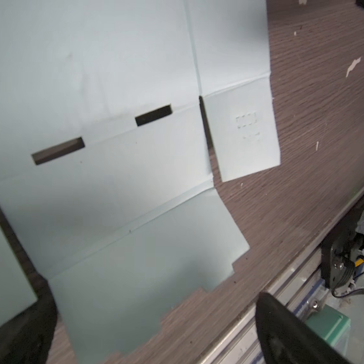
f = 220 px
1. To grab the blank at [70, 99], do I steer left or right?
Left, I think.
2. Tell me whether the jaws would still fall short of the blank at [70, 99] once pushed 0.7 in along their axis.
yes
